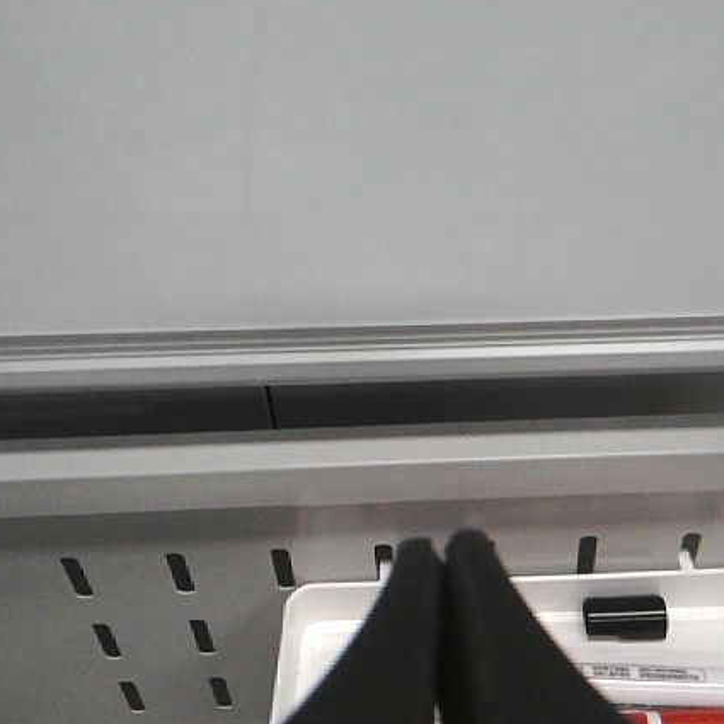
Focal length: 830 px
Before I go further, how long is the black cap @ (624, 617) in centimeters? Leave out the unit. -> 3
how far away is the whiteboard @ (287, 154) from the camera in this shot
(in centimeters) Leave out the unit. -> 23
